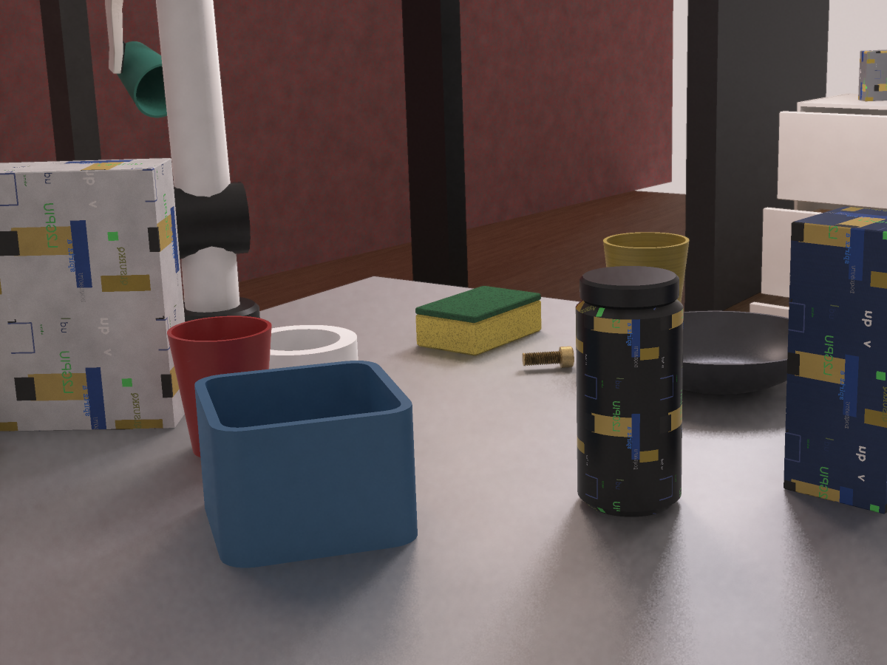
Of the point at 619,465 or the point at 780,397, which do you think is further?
the point at 780,397

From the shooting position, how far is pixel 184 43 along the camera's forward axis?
4.153ft

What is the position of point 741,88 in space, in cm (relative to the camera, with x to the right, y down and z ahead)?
(82.7, -67.7, 381.6)

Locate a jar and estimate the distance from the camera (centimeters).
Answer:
(629,390), 84.6 centimeters

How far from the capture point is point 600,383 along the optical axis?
0.852 m

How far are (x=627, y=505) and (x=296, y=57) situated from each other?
386.2 cm

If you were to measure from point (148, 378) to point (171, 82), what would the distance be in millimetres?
339

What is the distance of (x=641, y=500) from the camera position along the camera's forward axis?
2.835ft

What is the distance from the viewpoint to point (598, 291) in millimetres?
842

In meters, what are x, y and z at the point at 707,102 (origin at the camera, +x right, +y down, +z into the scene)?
(0.713, -0.621, 3.713)

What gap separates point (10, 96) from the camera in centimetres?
381.0

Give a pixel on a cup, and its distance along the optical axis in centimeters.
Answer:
(149, 84), 180.1 centimeters

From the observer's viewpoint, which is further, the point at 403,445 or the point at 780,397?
the point at 780,397

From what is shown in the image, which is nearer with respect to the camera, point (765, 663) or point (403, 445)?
point (765, 663)

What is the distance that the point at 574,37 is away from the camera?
5602 millimetres

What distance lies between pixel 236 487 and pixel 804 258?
0.378 m

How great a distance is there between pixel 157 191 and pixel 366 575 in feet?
1.258

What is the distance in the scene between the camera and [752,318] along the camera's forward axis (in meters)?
1.211

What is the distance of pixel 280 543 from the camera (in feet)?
2.685
